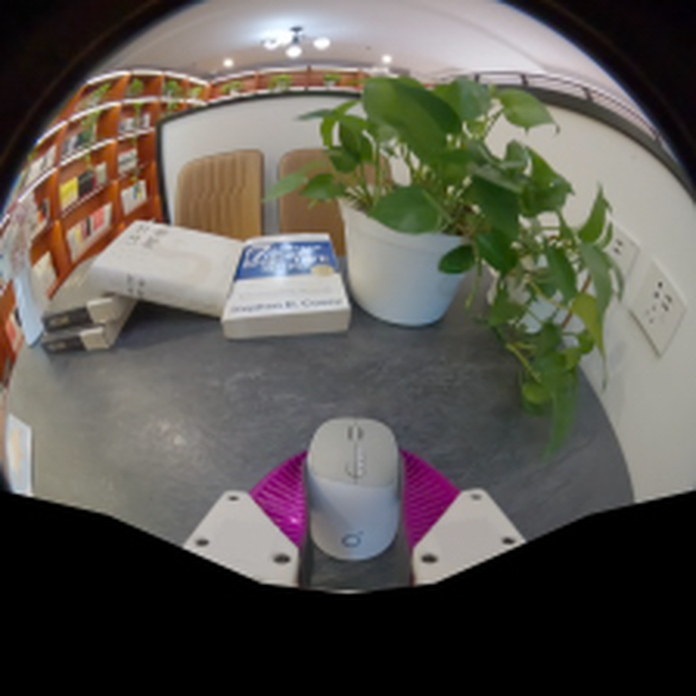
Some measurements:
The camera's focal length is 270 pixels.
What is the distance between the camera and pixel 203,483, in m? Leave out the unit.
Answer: 0.174
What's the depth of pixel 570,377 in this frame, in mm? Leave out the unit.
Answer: 195
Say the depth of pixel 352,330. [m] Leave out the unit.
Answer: 0.309
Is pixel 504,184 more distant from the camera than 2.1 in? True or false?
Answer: True
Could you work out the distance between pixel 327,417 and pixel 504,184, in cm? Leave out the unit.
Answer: 22.1
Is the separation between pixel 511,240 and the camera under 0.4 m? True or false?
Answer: True
